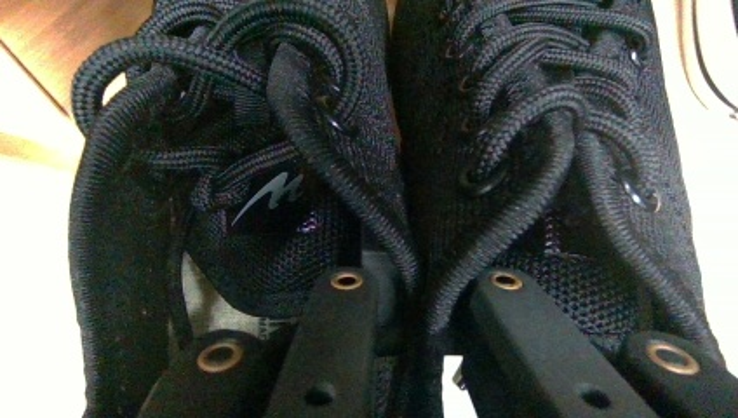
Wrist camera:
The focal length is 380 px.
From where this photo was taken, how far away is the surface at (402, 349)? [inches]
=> 3.3
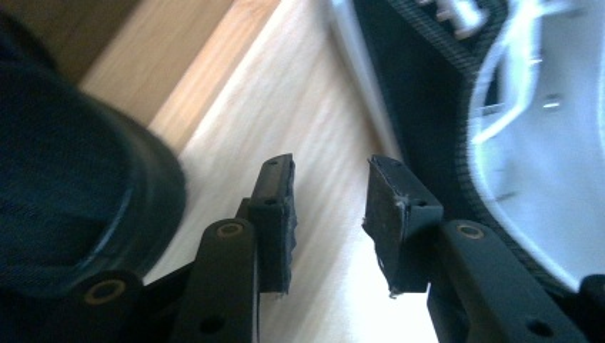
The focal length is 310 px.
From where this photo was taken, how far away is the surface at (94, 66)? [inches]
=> 7.7
